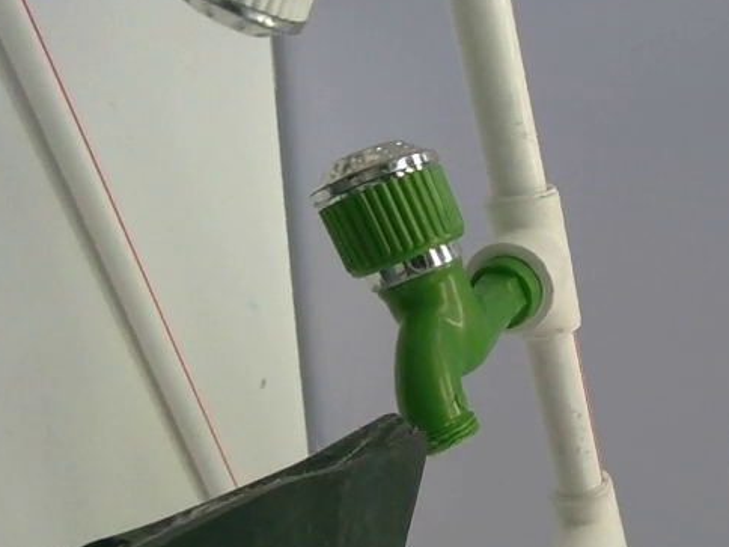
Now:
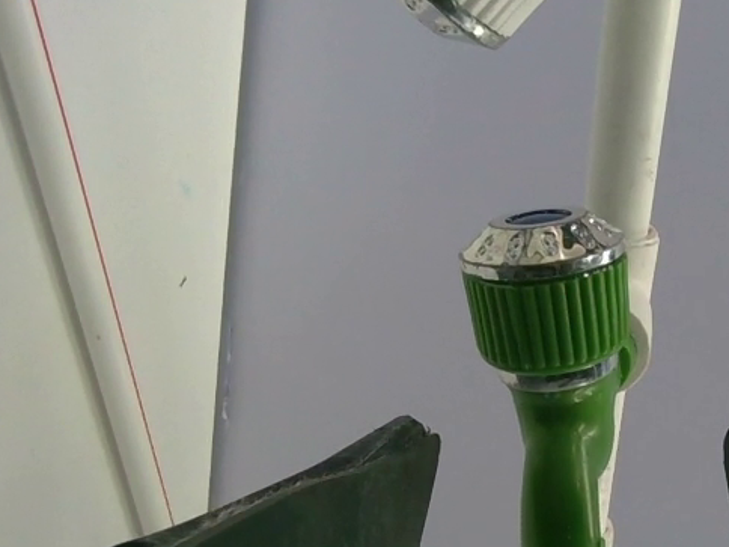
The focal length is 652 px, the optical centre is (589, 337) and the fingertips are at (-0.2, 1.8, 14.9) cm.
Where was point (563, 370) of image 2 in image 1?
[398, 260]
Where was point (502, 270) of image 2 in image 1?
[330, 189]
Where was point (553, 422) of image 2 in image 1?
[415, 308]
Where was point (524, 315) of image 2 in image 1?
[351, 219]
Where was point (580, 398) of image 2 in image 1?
[429, 284]
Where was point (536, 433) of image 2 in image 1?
[397, 320]
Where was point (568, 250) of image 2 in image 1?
[377, 159]
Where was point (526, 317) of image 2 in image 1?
[353, 220]
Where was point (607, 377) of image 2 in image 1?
[461, 276]
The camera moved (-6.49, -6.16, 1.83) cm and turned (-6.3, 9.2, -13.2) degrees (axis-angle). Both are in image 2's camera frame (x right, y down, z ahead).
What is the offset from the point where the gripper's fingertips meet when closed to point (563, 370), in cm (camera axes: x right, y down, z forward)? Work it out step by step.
In image 1: (398, 260)
Lens distortion: small
Without the rotation = (398, 260) rotated by (6.3, -9.2, 13.2) degrees = (306, 121)
Disparity in x = 306 - 563 = -257 px
Pixels from centre = 306 - 589 = -283 px
Depth = (focal length * move right - pixels from centre * move ahead) / disparity = (652 * (-6.49) - (-283) * 1.83) / (-257) = (-4231.48 - (-517.89)) / (-257) = -3713.59 / (-257) = 14.4 cm
Right of the camera = (x - centre x) * depth / focal length = (563 - 589) * 14.4 / 652 = -0.6 cm
Down from the camera = (y - centre y) * depth / focal length = (370 - 337) * 14.4 / 652 = 0.7 cm
From the fingertips = (right, down, depth) - fingertips = (-0.6, 0.7, 14.4) - (-0.2, 1.8, 14.9) = (-0.4, -1.1, -0.5) cm
Between the fingers? maybe
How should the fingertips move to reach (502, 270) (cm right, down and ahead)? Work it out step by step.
In image 1: (330, 189)
Lens distortion: small
Without the rotation = (330, 189) rotated by (6.3, -9.2, 13.2) degrees = (243, 21)
Disparity in x = 243 - 502 = -259 px
Pixels from centre = 243 - 589 = -346 px
Depth = (focal length * move right - pixels from centre * move ahead) / disparity = (652 * (-6.49) - (-346) * 1.83) / (-259) = (-4231.48 - (-633.18)) / (-259) = -3598.3 / (-259) = 13.9 cm
Right of the camera = (x - centre x) * depth / focal length = (502 - 589) * 13.9 / 652 = -1.9 cm
Down from the camera = (y - centre y) * depth / focal length = (270 - 337) * 13.9 / 652 = -1.4 cm
From the fingertips = (right, down, depth) - fingertips = (-1.9, -1.4, 13.9) - (-0.2, 1.8, 14.9) = (-1.7, -3.2, -1.0) cm
Between the fingers? no
